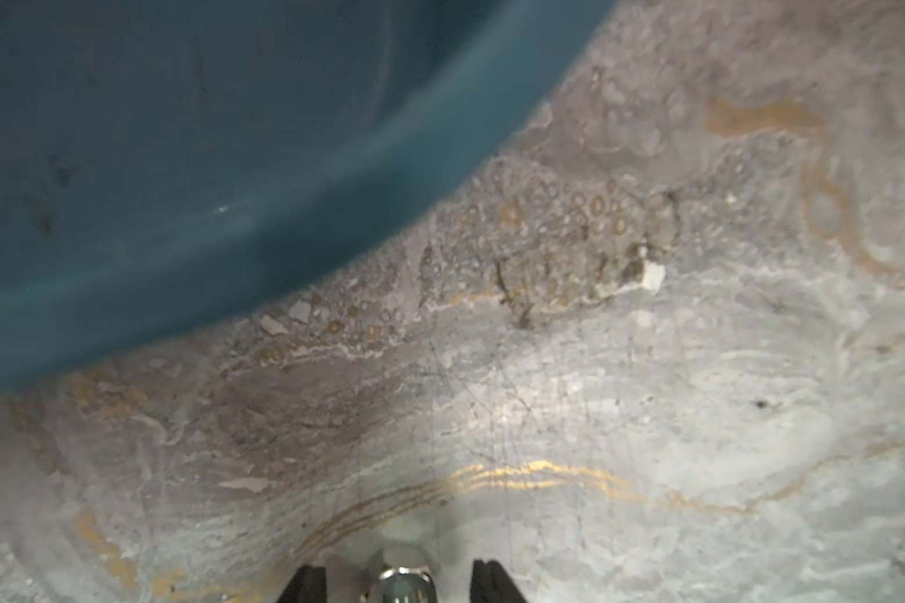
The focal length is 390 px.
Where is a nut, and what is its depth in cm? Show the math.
Location: (398, 602)
Opposite edges: (363, 595), (433, 584)
Apparent size = √((433 - 363)² + (595 - 584)²) = 71 px
Real size ≈ 1.9 cm
Depth = focal length × real size / apparent size = 390 × 1.9 / 71 = 10.4 cm
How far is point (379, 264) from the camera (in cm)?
8.7
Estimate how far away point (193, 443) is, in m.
0.090
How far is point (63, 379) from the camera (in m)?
0.085
